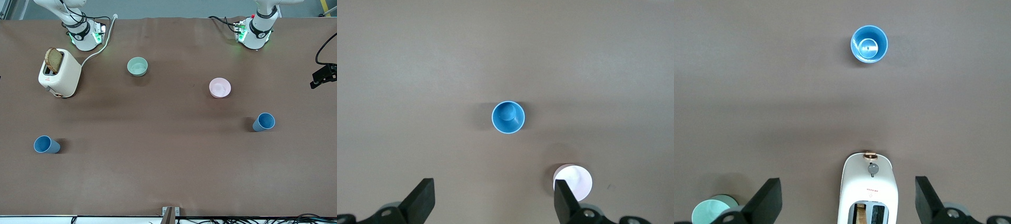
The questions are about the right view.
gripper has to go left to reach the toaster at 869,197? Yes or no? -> no
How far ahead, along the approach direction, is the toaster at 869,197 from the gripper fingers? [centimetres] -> 30.5 centimetres
